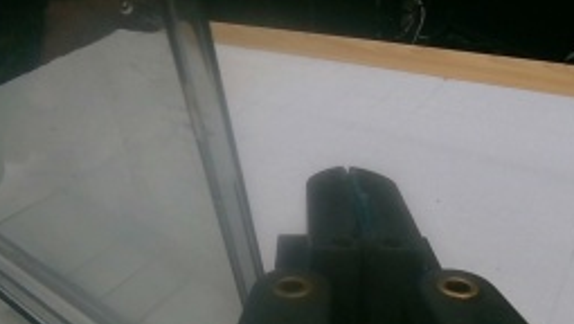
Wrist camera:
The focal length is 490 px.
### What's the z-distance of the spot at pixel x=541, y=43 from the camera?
around 1476 mm

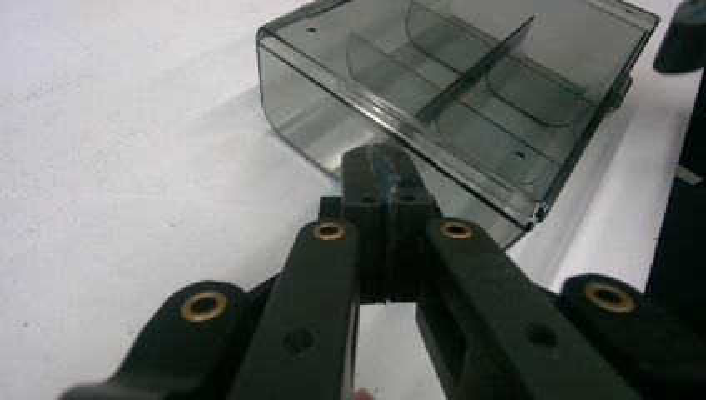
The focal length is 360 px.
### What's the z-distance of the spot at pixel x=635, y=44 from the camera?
around 204 mm

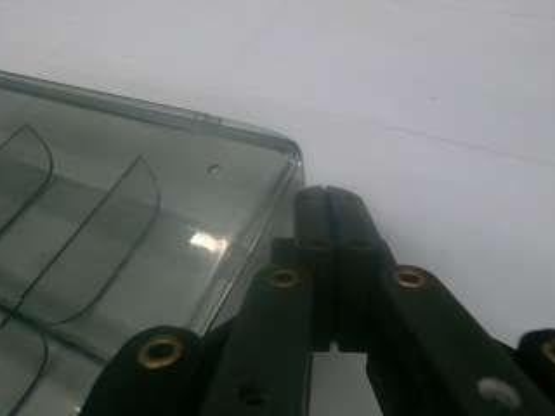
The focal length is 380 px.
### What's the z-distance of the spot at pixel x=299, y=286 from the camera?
around 70 mm

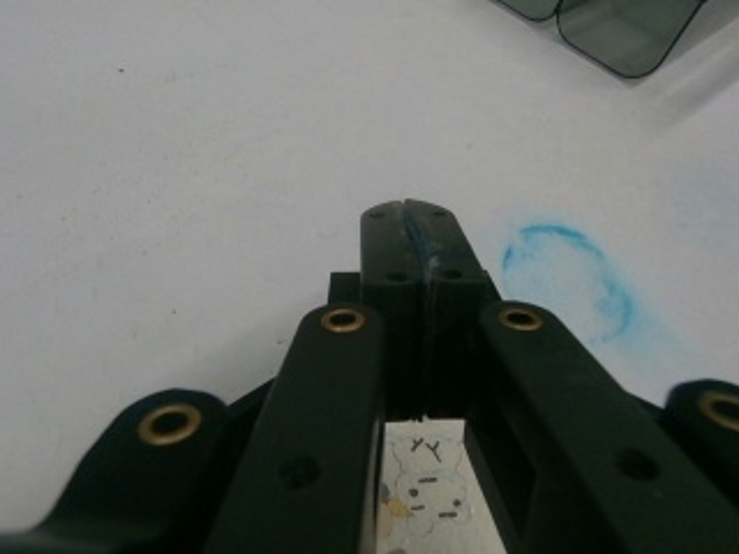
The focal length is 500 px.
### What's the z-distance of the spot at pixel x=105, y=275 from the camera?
around 144 mm

